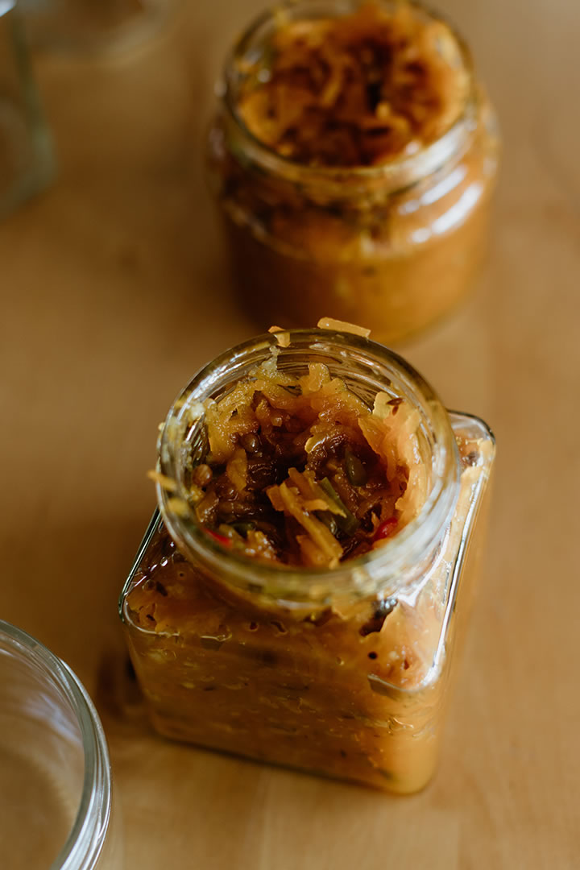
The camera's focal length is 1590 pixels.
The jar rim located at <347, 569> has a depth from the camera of 0.304 m.
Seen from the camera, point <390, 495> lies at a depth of 0.327 m.
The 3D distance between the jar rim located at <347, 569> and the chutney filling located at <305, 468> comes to 0.034 m.
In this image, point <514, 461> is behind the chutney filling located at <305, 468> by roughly 0.090 m.
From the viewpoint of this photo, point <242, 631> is 0.325 m away.
